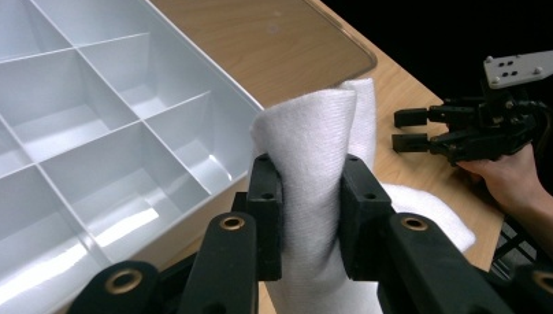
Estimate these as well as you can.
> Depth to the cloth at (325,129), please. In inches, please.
3.5
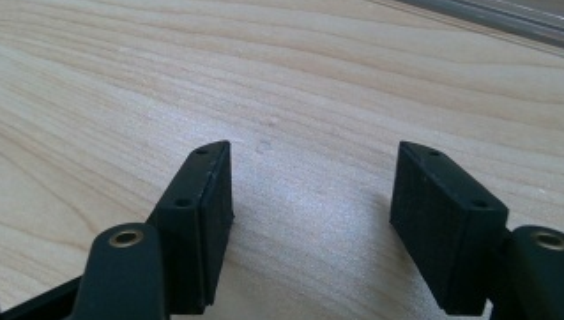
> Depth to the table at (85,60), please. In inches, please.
5.6
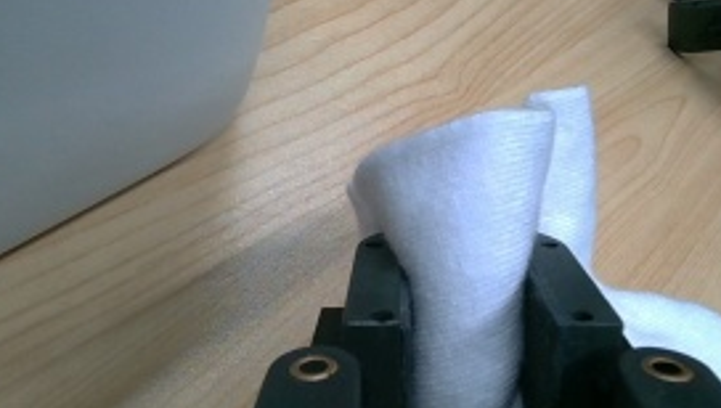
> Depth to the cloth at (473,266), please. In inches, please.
3.5
